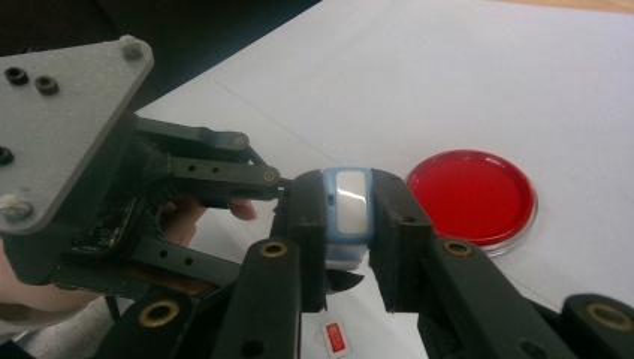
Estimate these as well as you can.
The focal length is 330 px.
sensor-to-spot at 597,42 distance: 0.290 m
farthest of the spot at 420,175 and the spot at 455,129: the spot at 455,129
distant one of the spot at 353,323, the block at pixel 352,214: the spot at 353,323
